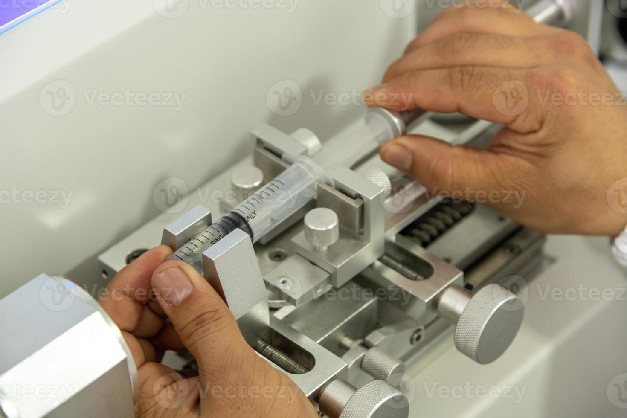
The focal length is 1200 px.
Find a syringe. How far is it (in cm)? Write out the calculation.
Location: (297, 183)
Edge pixels: (168, 258), (420, 111)
Apparent size = sqrt((420 - 168)^2 + (258 - 111)^2) = 292 px
Real size: about 12.3 cm
Distance = focal length * real size / apparent size = 1200 * 12.3 / 292 = 50.5 cm
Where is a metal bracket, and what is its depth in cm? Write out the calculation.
Location: (350, 220)
Edge pixels: (335, 287), (360, 175)
Apparent size = sqrt((360 - 335)^2 + (287 - 175)^2) = 115 px
Real size: about 4.7 cm
Distance = focal length * real size / apparent size = 1200 * 4.7 / 115 = 49.0 cm
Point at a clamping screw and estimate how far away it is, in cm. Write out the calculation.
Location: (321, 228)
Edge pixels: (320, 207), (323, 251)
Apparent size = sqrt((323 - 320)^2 + (251 - 207)^2) = 44 px
Real size: about 1.8 cm
Distance = focal length * real size / apparent size = 1200 * 1.8 / 44 = 49.1 cm
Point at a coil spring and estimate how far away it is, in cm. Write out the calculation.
Location: (437, 222)
Edge pixels: (407, 237), (471, 203)
Apparent size = sqrt((471 - 407)^2 + (237 - 203)^2) = 72 px
Real size: about 3.4 cm
Distance = focal length * real size / apparent size = 1200 * 3.4 / 72 = 56.7 cm
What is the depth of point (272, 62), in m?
0.542
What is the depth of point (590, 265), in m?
0.584
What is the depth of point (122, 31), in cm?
47.6
